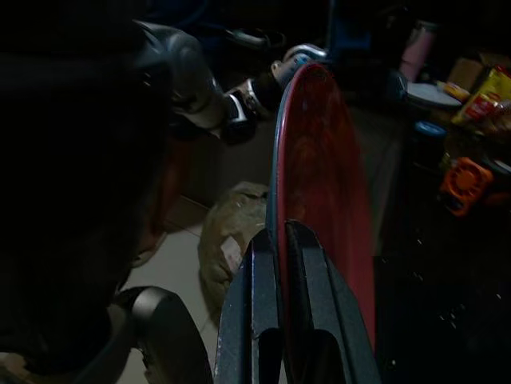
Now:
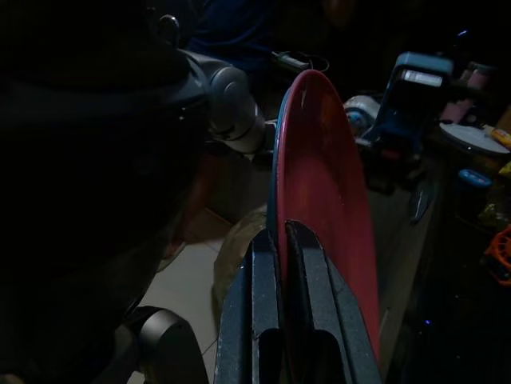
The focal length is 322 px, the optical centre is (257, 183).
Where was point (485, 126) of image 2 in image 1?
[437, 82]
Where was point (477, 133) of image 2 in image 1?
[430, 89]
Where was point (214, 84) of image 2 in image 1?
[170, 50]
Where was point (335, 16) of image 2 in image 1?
out of view
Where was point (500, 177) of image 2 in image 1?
[452, 126]
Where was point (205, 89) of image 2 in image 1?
[163, 55]
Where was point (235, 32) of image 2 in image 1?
[187, 13]
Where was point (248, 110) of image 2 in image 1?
[206, 80]
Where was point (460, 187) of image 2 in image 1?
[417, 138]
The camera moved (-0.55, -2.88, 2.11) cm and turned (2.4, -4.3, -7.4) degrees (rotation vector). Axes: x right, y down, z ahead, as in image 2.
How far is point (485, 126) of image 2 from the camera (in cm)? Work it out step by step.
Match in image 1: (437, 82)
Lens distortion: small
With the camera's turn undone = (437, 82) rotated by (-2.4, 4.3, 7.4) degrees = (479, 119)
Parallax in y = 119 - 126 = -7 px, too small to triangulate
Estimated depth ≈ 96.8 cm
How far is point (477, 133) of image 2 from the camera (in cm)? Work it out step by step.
Match in image 1: (430, 89)
Lens distortion: small
With the camera's turn undone = (430, 89) rotated by (-2.4, 4.3, 7.4) degrees = (471, 125)
Parallax in y = 125 - 133 = -8 px, too small to triangulate
Estimated depth ≈ 92.8 cm
